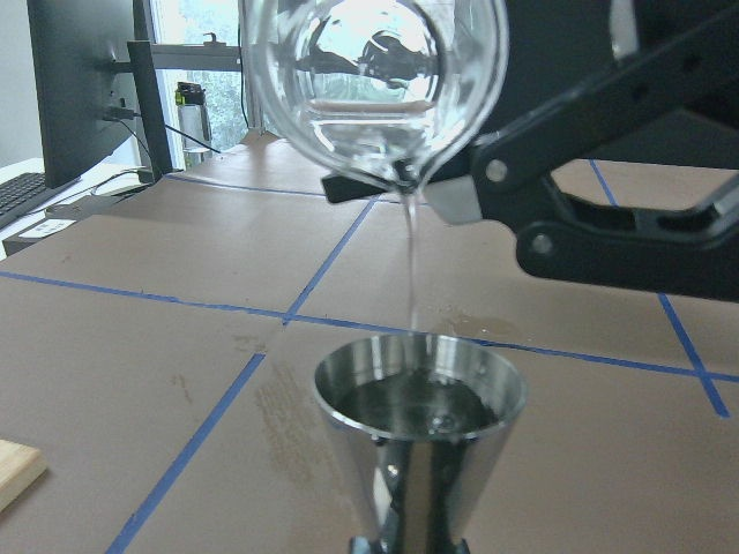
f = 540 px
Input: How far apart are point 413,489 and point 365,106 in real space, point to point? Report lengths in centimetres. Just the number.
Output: 8.8
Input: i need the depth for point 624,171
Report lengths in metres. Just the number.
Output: 1.099
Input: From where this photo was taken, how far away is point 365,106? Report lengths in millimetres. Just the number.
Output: 123
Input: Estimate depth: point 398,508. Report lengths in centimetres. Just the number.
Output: 12.7
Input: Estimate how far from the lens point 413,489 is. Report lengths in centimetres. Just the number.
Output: 12.3
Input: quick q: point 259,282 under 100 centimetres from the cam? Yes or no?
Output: yes
